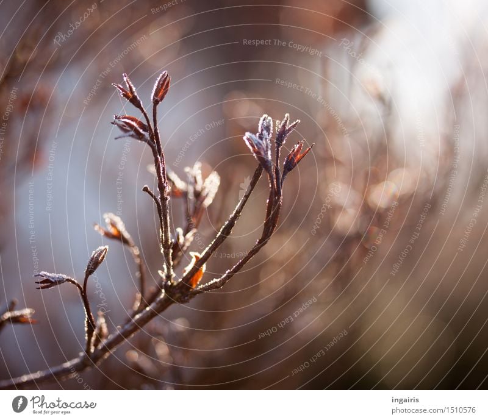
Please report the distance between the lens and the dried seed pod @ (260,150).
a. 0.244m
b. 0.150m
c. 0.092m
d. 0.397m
b. 0.150m
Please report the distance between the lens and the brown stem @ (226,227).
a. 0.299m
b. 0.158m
b. 0.158m
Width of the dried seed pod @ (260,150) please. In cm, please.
0.5cm
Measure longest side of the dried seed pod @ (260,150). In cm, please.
1.2cm
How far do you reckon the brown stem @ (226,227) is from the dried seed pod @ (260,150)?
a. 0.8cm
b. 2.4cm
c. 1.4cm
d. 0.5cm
b. 2.4cm
